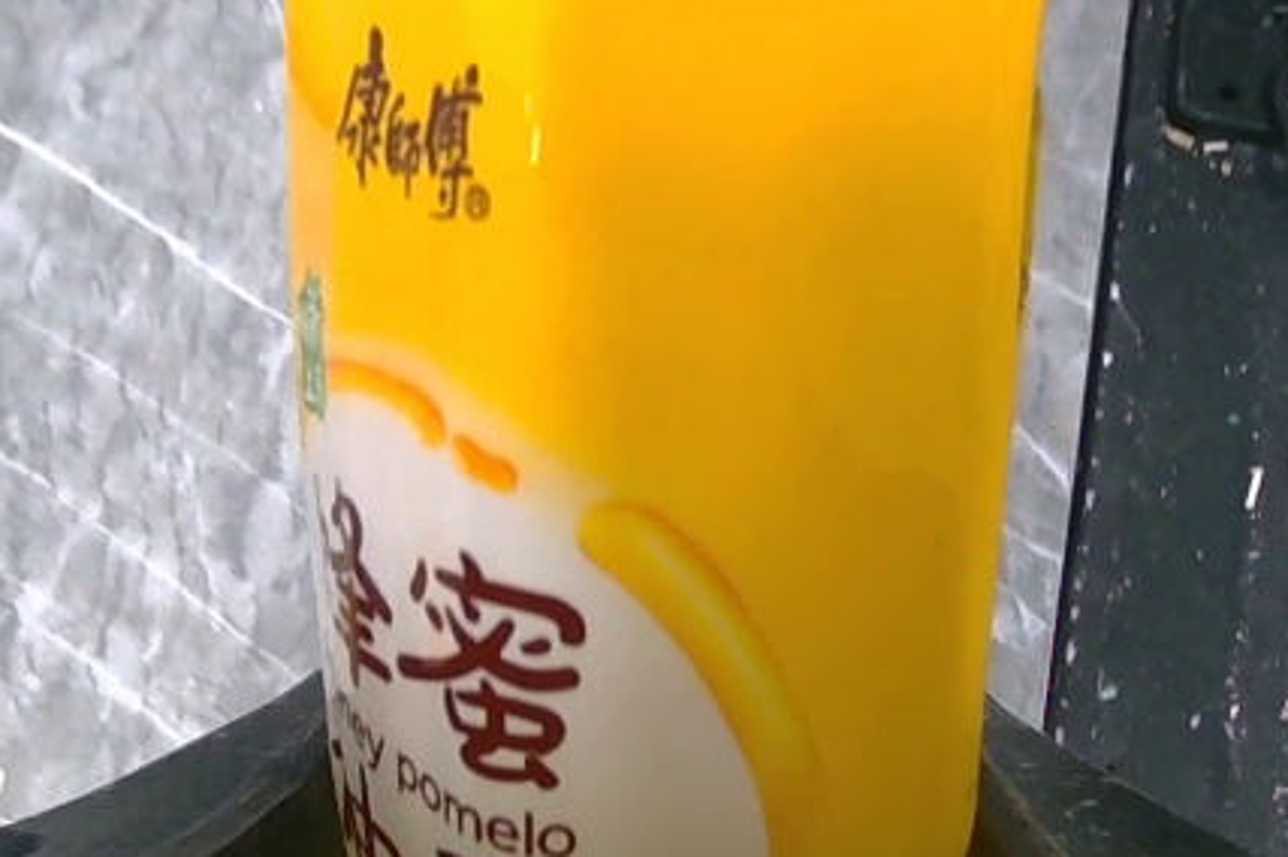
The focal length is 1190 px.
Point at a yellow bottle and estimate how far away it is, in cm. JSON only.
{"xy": [662, 52], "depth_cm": 5.5}
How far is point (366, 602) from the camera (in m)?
0.073
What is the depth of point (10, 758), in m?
0.294
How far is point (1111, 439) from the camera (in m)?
0.316
